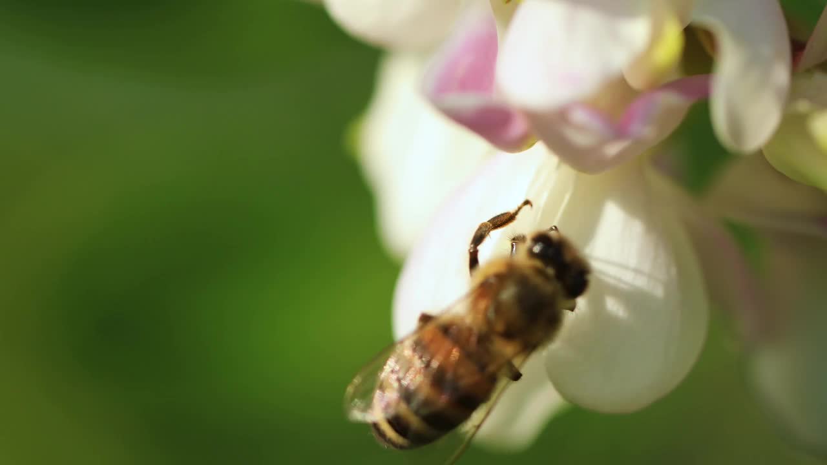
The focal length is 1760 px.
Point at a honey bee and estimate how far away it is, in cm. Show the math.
Position in the image: (471, 341)
Opposite edges: (377, 438), (568, 241)
Size in pixels = sqrt((568 - 377)**2 + (438 - 241)**2) = 274 px
Physical size ~ 1.2 cm
Depth = focal length * physical size / size in pixels = 1760 * 1.2 / 274 = 7.7 cm
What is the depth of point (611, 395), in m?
0.077
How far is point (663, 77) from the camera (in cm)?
7.3
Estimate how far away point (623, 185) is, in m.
0.080
